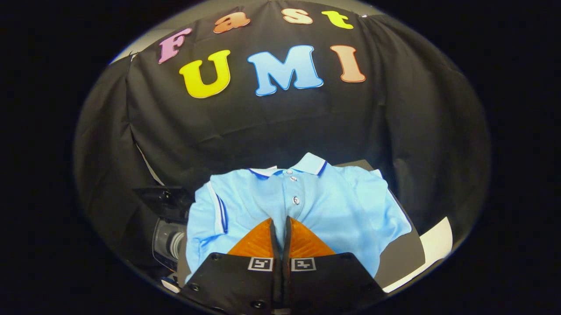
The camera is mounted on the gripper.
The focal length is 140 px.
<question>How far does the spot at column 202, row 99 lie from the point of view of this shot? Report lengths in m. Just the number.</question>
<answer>0.641</answer>
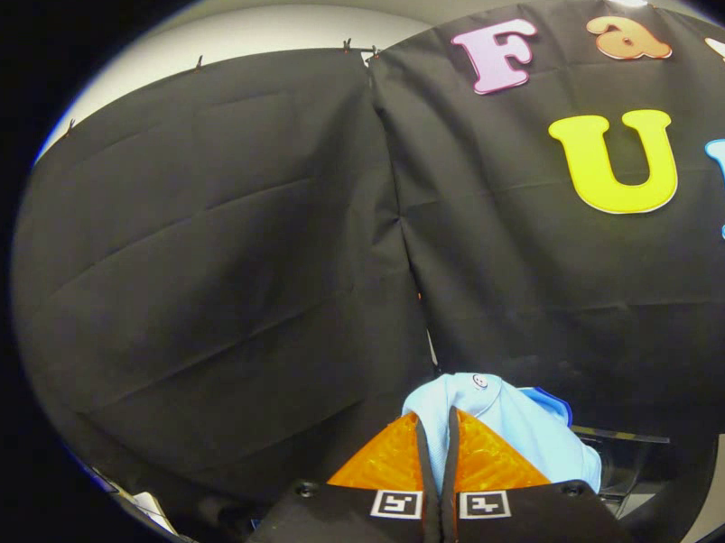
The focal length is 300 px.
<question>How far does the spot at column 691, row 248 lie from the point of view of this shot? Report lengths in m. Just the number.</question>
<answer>0.367</answer>
